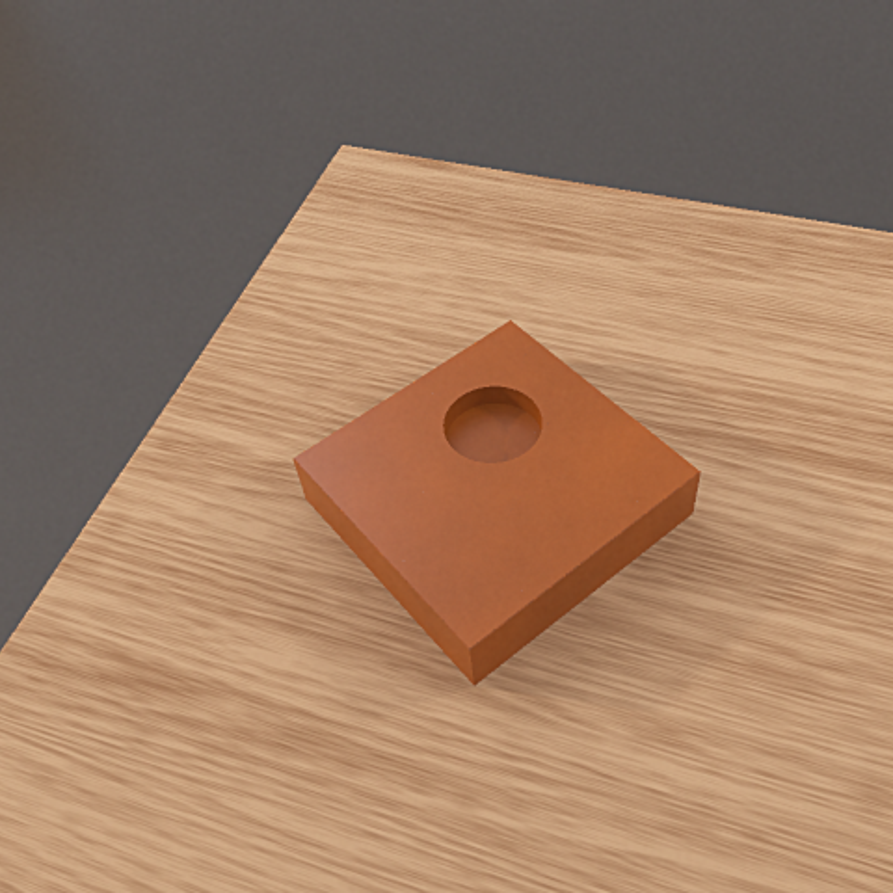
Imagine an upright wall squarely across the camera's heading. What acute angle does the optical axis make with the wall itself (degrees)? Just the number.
39
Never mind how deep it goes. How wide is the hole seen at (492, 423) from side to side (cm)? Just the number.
5
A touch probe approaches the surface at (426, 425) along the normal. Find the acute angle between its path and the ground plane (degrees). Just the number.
90
